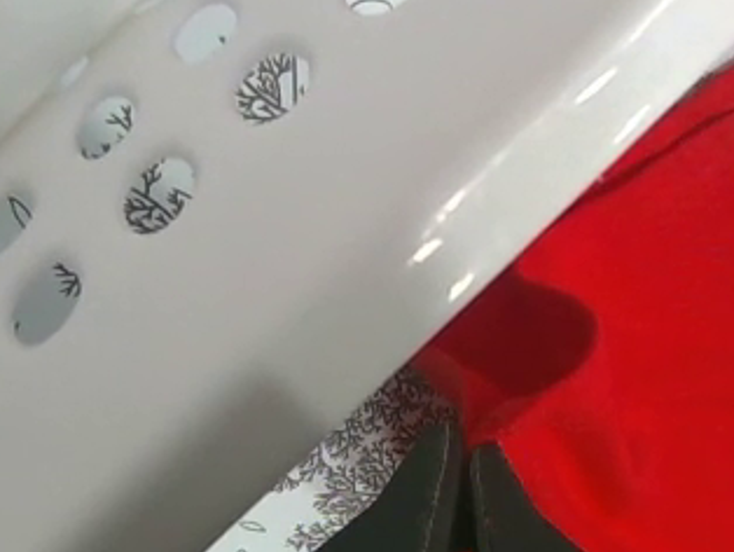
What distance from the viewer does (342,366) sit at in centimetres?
6.3

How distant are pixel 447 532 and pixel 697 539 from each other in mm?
190

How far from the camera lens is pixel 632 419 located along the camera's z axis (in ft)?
0.72

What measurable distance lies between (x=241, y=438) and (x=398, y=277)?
0.01 meters

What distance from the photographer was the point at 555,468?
212mm

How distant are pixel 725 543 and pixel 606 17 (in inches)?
9.68

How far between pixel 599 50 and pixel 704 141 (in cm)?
13.5

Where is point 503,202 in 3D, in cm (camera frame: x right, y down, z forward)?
(0.9, -0.5, 6.1)

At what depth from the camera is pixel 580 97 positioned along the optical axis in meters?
0.06

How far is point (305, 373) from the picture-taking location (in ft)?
0.20

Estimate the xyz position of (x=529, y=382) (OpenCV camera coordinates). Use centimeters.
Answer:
(3.4, 2.2, 19.0)

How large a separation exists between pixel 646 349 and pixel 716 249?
2.8 cm

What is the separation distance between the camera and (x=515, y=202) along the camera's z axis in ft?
0.20

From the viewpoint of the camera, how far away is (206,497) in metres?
0.06

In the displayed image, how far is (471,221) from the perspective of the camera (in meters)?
0.06

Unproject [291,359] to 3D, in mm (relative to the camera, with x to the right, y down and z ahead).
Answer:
(-5, 6, 62)

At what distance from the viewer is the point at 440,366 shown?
0.600ft

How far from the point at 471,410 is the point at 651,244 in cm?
5.5
